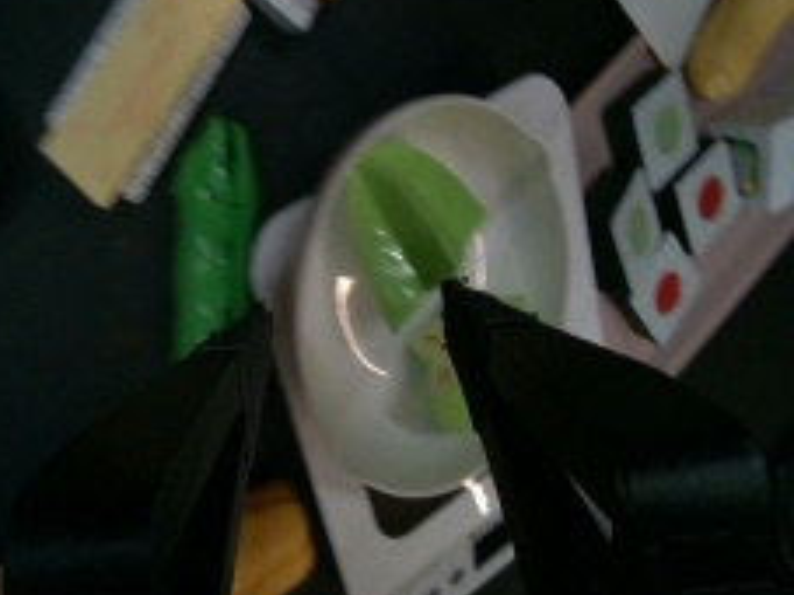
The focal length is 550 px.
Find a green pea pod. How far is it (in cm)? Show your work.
Position in the image: (215, 183)
Endpoints: (176, 237), (250, 237)
Apparent span = 250 - 176 = 74 px
True span ≈ 2.8 cm
Distance from the camera = focal length * true span / apparent span = 550 * 2.8 / 74 = 20.8 cm
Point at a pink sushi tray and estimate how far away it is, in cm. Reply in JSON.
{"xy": [753, 243], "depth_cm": 33.5}
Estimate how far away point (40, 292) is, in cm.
21.5
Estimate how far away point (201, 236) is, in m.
0.209
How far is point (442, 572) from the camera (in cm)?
26.4
